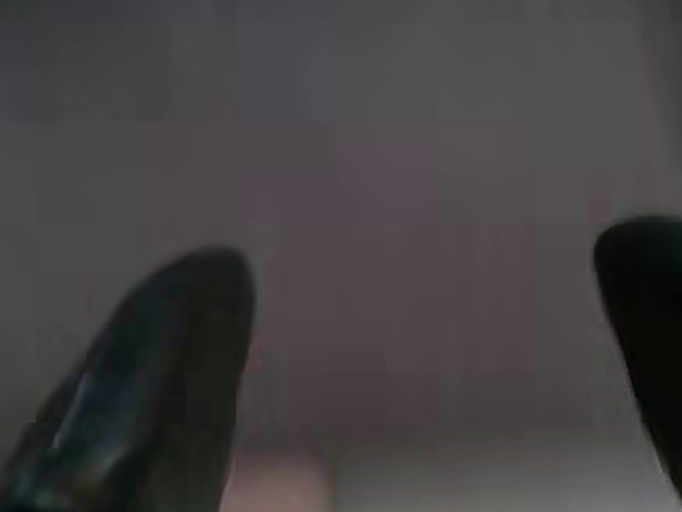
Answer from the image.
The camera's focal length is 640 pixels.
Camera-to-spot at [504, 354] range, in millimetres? 295
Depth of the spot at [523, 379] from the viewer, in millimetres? 292
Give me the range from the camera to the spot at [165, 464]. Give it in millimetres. 59
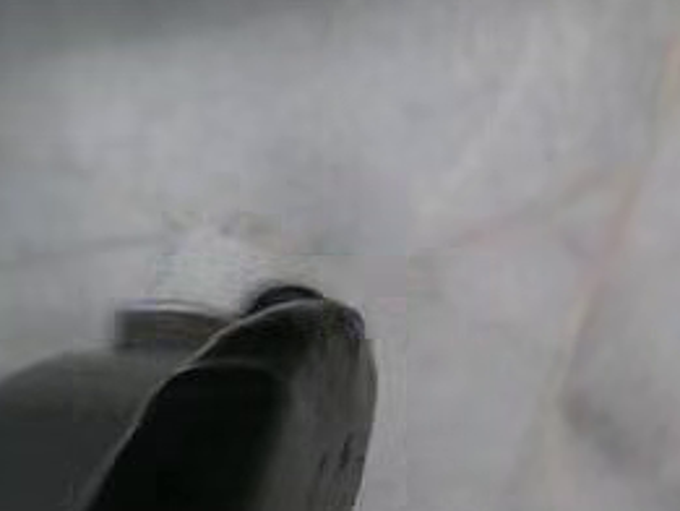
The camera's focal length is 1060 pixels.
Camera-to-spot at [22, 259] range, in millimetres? 630
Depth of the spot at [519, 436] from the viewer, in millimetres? 629
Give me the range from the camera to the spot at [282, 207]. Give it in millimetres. 622
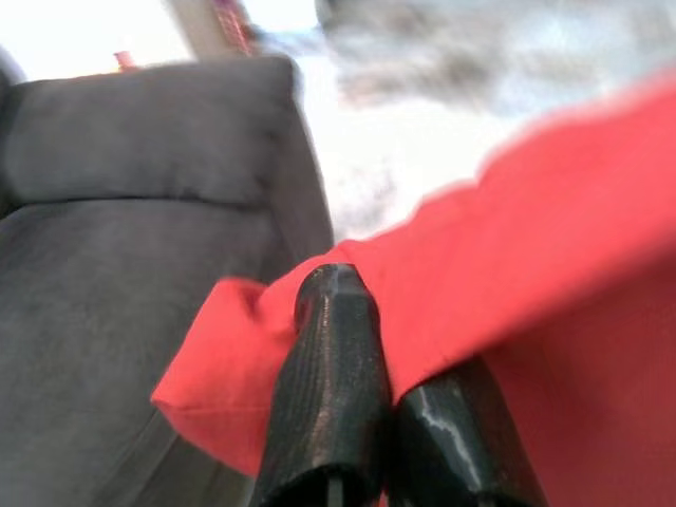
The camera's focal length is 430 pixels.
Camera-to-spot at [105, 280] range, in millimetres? 564
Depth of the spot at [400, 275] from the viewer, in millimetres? 79
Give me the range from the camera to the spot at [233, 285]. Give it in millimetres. 113
